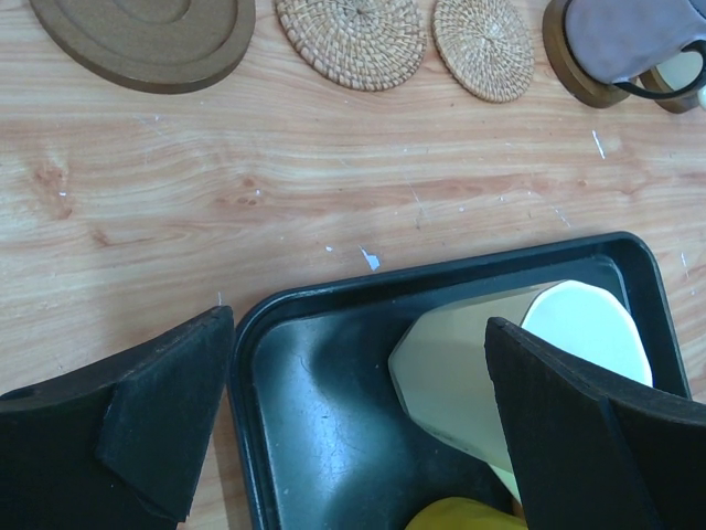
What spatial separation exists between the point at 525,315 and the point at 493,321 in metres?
0.028

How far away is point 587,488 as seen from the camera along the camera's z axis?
0.081 meters

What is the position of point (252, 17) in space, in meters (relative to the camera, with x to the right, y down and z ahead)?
(-0.061, -0.143, 0.242)

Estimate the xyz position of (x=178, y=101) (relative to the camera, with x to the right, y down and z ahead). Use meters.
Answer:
(-0.097, -0.090, 0.228)

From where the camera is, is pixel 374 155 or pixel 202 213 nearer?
pixel 202 213

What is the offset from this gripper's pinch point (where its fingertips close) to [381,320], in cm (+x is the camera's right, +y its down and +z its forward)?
(1.4, 1.2, 10.9)

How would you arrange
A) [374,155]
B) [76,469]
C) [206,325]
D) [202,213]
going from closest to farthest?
1. [76,469]
2. [206,325]
3. [202,213]
4. [374,155]

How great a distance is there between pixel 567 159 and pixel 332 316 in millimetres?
246

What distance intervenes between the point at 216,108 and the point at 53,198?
0.304 ft

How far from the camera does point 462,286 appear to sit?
28.8cm

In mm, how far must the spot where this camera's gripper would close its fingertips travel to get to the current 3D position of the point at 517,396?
57

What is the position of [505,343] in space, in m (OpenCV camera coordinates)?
(0.043, 0.022, 0.128)

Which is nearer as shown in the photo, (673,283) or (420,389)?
(420,389)

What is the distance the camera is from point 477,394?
16.8 centimetres

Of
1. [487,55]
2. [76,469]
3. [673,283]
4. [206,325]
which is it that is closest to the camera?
[76,469]

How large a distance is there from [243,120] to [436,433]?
197 mm

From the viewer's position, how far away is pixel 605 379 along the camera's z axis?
0.090 metres

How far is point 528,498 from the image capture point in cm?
10.8

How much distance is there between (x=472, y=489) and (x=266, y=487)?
13.3 centimetres

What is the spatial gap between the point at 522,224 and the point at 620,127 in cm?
16.8

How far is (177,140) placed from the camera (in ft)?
0.737

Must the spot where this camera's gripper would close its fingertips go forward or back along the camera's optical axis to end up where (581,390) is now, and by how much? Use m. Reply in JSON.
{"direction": "back", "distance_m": 0.066}

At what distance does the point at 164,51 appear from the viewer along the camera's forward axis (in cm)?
22.1

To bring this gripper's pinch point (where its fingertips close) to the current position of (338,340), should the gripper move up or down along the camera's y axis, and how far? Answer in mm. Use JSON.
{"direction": "down", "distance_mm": 22}

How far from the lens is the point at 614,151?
1.255ft

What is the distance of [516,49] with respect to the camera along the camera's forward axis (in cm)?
33.8

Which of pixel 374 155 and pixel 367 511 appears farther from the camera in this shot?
pixel 374 155
